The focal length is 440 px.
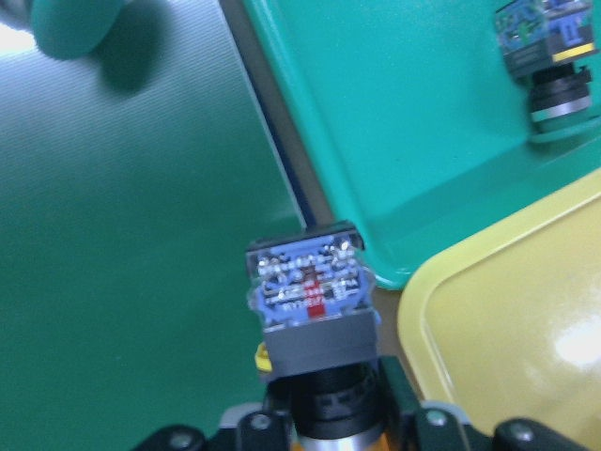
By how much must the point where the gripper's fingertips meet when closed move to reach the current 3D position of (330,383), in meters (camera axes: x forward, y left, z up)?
(-0.031, 0.004, 0.011)

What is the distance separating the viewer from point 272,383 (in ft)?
0.45

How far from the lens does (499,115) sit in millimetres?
254

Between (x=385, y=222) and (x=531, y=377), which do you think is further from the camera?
(x=531, y=377)

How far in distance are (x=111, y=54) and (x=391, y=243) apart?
0.544ft

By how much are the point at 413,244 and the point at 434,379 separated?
0.07 meters

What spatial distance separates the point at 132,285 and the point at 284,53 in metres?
0.12

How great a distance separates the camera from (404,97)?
24.2 cm

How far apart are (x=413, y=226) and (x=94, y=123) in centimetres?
17.2

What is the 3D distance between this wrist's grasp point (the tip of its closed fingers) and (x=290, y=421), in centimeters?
3.7

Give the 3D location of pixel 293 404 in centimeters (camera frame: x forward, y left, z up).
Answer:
(13.3, 0.3, -5.4)

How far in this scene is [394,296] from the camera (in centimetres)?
25.0

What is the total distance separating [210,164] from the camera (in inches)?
6.26

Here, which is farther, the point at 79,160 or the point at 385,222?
the point at 385,222

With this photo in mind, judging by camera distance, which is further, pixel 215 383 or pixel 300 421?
pixel 215 383

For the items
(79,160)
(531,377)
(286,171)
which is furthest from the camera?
(531,377)

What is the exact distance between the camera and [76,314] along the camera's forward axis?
0.508ft

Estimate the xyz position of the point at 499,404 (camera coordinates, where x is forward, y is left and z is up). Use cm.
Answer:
(27.2, -12.3, -11.2)

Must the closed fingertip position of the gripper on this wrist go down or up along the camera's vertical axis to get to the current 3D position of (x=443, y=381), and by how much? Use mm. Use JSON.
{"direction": "down", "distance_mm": 26}

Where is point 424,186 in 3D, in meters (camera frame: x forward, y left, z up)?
(0.249, -0.070, 0.022)

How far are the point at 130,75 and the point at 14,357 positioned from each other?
0.349 feet

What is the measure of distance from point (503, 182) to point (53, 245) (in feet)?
0.77

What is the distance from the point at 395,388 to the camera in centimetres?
13.2

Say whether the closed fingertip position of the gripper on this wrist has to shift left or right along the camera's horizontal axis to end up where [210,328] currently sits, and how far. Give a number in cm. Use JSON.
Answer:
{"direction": "left", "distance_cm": 4.6}

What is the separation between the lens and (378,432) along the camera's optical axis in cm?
13.1

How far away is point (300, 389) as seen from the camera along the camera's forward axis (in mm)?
132

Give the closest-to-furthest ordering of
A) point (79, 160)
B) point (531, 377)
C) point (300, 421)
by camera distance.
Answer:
point (300, 421)
point (79, 160)
point (531, 377)
